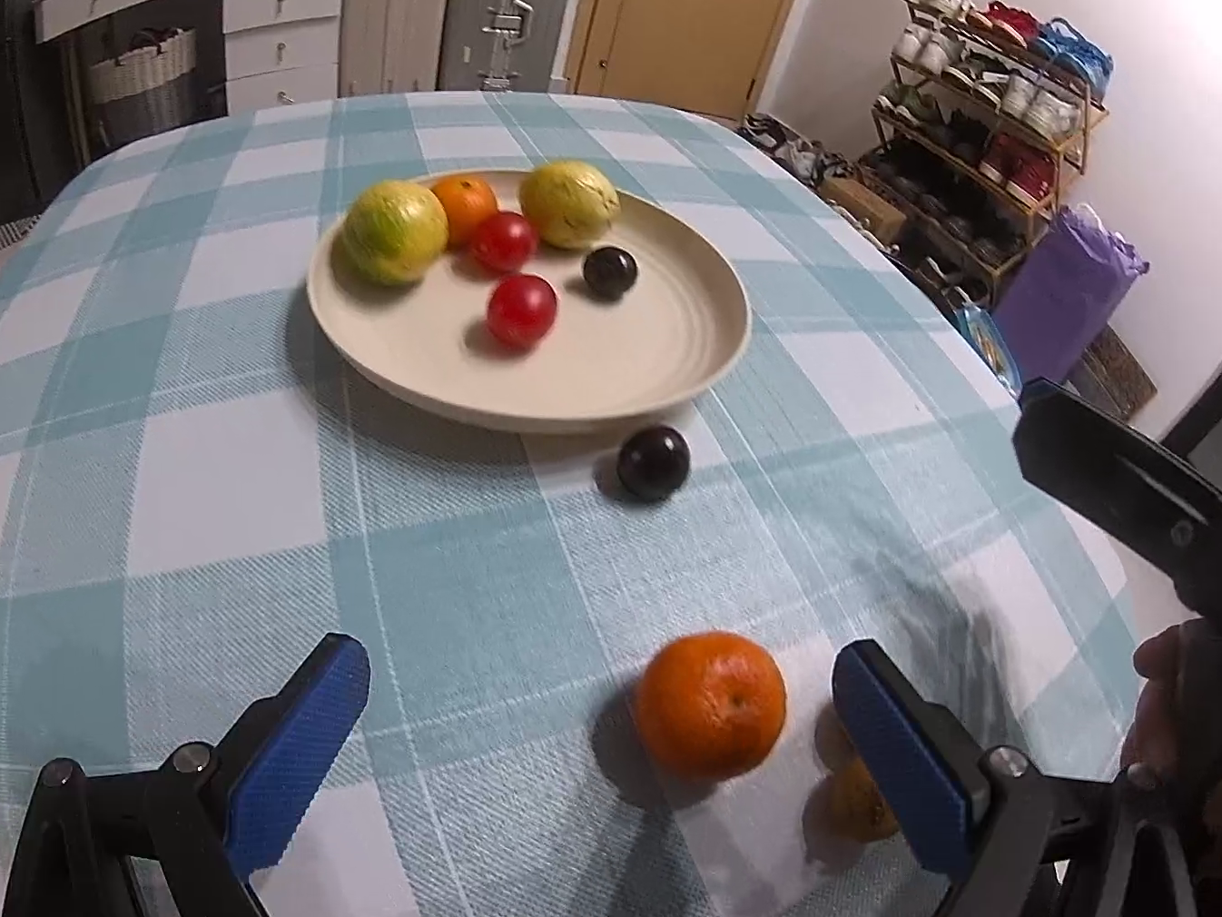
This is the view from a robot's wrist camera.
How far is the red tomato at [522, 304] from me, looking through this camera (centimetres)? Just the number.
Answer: 20.7
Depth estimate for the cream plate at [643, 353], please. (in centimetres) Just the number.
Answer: 24.1
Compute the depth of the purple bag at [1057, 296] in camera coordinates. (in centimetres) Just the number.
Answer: 101.3
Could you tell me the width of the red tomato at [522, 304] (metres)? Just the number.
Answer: 0.026
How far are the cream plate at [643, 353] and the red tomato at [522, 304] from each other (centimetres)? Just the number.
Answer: 6.1
